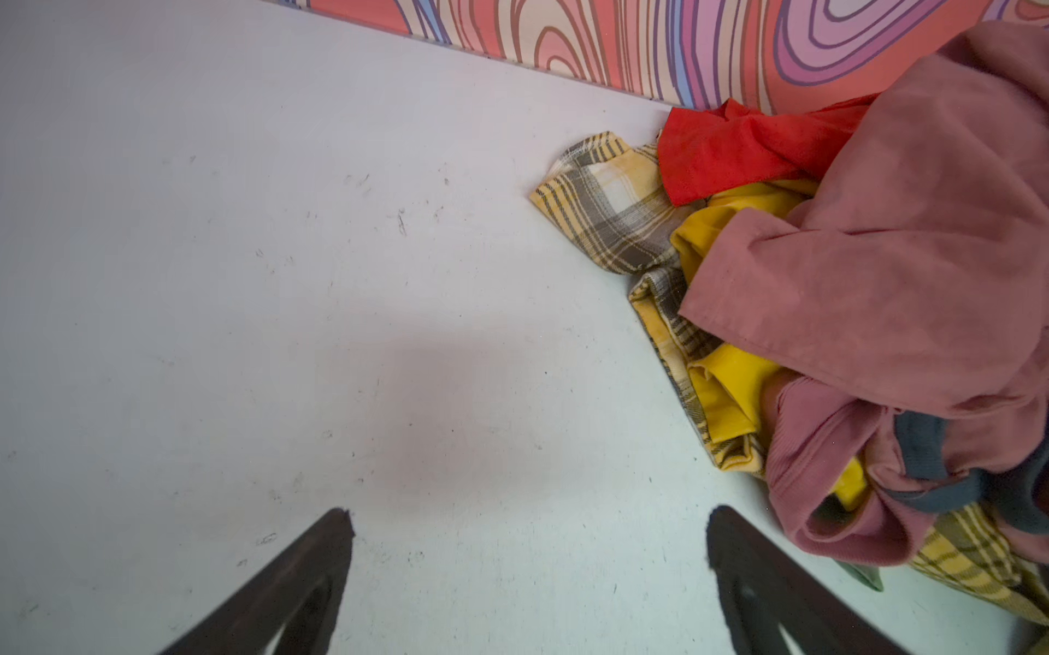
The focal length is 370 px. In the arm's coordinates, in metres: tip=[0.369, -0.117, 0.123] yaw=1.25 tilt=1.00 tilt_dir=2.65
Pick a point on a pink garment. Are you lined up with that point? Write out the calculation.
Pink garment: at (825, 424)
Where the gripper would land, going straight down: (468, 539)
Error right in the image ≈ 0.203 m
Error up in the image ≈ 0.054 m
Image right, in the arm's axes = (cos(yaw), sin(yaw)) = (cos(1.25), sin(1.25)) = (0.315, 0.949)
Image up, in the arm's axes = (-sin(yaw), cos(yaw)) = (-0.949, 0.315)
Move = error right × image right + error up × image up = 0.203 × (0.315, 0.949) + 0.054 × (-0.949, 0.315) = (0.013, 0.210) m
Target = tip + move = (0.369, -0.117) + (0.013, 0.210) = (0.382, 0.093) m
Length of the move = √(0.013² + 0.210²) = 0.210 m
Lined up (within 0.02 m)? 0.210 ≥ 0.02, so no
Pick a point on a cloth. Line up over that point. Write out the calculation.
Cloth: at (730, 146)
Where the gripper would land, going straight down: (468, 539)
Error right in the image ≈ 0.168 m
Error up in the image ≈ 0.235 m
Image right, in the arm's axes = (cos(yaw), sin(yaw)) = (cos(1.25), sin(1.25)) = (0.315, 0.949)
Image up, in the arm's axes = (-sin(yaw), cos(yaw)) = (-0.949, 0.315)
Move = error right × image right + error up × image up = 0.168 × (0.315, 0.949) + 0.235 × (-0.949, 0.315) = (-0.170, 0.233) m
Target = tip + move = (0.369, -0.117) + (-0.170, 0.233) = (0.199, 0.116) m
Length of the move = √((-0.170)² + 0.233²) = 0.288 m
Lined up before the move (within 0.02 m)? 0.288 ≥ 0.02, so no
